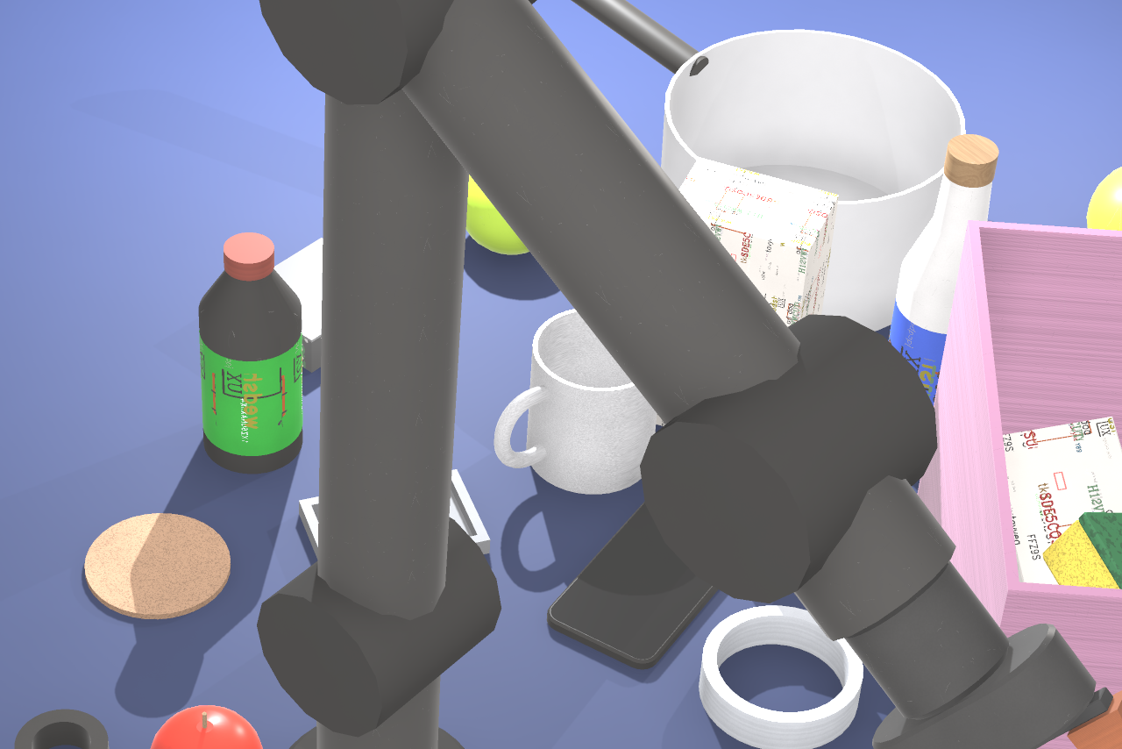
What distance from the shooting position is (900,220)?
1818 mm

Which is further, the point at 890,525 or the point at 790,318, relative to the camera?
the point at 790,318

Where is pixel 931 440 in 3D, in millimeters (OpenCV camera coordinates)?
(152, 27, 1154)

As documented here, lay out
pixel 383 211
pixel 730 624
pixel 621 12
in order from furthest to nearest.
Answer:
pixel 621 12, pixel 730 624, pixel 383 211

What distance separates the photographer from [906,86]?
6.338 ft

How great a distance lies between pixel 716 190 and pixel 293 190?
38.1 centimetres

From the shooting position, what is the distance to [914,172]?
1.957 meters

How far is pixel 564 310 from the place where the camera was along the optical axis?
6.160ft

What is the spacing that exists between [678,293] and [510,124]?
0.096 m

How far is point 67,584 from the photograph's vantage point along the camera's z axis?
1.658 metres

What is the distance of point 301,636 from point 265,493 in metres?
0.340

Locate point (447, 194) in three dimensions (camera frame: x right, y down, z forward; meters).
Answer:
(-0.049, -0.078, 1.222)

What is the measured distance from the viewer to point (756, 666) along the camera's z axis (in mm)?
1638

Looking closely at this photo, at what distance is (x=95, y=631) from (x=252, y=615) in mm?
91

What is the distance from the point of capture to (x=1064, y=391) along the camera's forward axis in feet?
5.520

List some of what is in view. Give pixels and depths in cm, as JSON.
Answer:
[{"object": "phone", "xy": [631, 596], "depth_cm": 166.4}]

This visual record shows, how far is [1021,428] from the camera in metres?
1.703

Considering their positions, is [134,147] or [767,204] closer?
[767,204]
